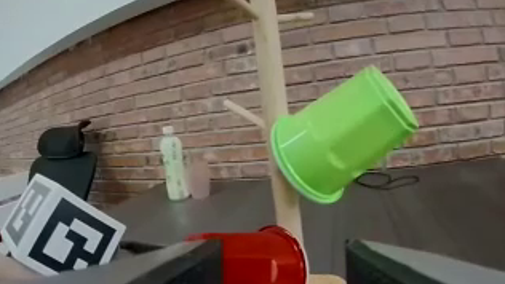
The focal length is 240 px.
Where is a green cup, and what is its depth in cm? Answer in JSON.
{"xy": [322, 145], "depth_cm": 14.0}
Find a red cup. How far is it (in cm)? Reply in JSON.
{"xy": [262, 265], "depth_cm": 14.5}
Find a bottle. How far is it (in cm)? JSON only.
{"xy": [170, 144], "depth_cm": 66.1}
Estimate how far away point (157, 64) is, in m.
0.875
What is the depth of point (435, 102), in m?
0.658
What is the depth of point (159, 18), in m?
0.859
